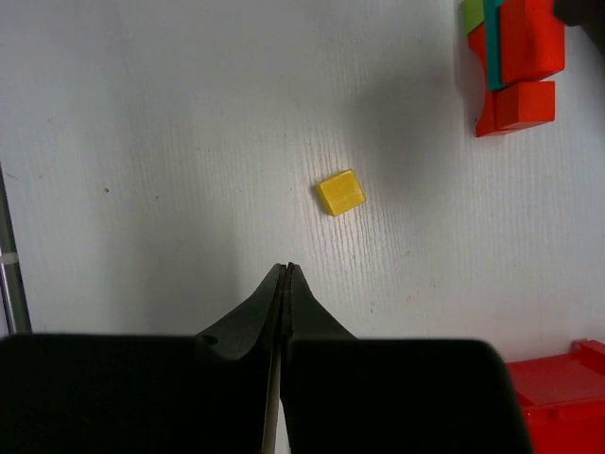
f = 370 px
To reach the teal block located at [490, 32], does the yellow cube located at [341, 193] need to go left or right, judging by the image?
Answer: Right
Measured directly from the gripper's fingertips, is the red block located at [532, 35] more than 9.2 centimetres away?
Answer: Yes
